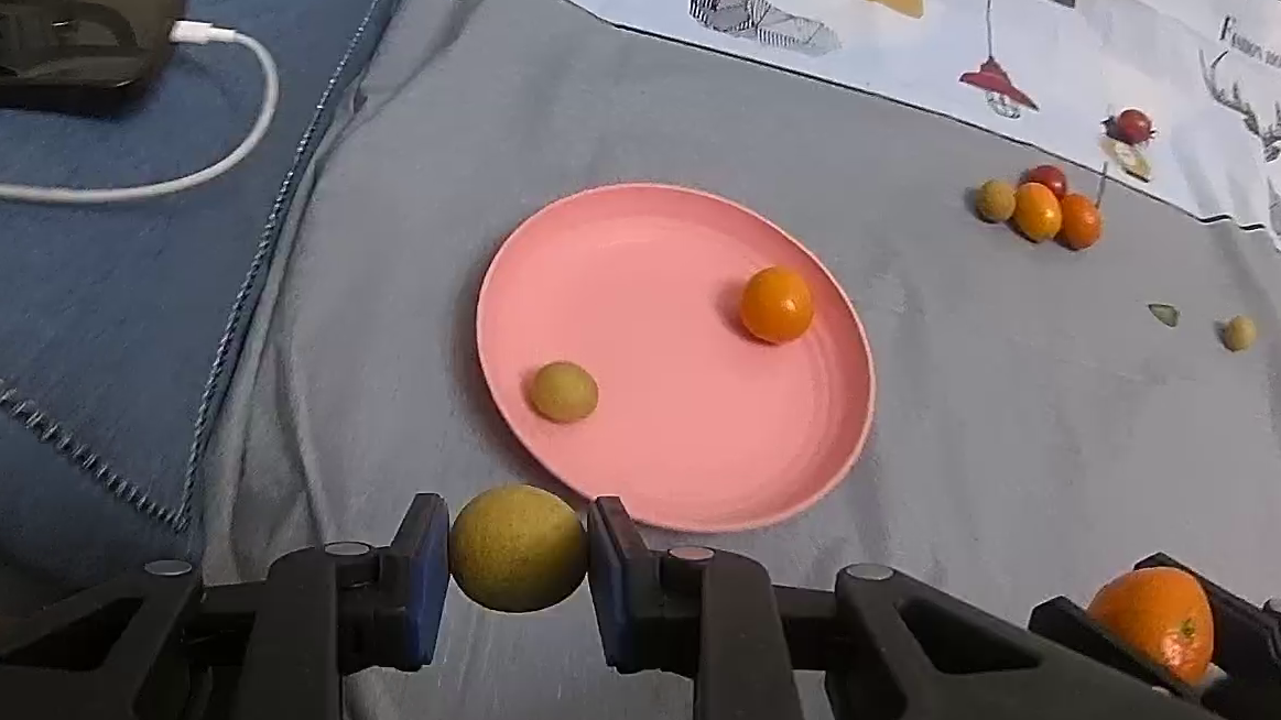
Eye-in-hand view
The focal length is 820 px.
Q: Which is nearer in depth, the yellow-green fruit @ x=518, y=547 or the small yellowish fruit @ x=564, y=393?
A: For the yellow-green fruit @ x=518, y=547 versus the small yellowish fruit @ x=564, y=393, closer to the camera is the yellow-green fruit.
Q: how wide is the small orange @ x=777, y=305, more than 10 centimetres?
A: No.
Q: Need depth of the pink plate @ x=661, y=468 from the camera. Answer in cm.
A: The pink plate @ x=661, y=468 lies at roughly 36.7 centimetres from the camera.
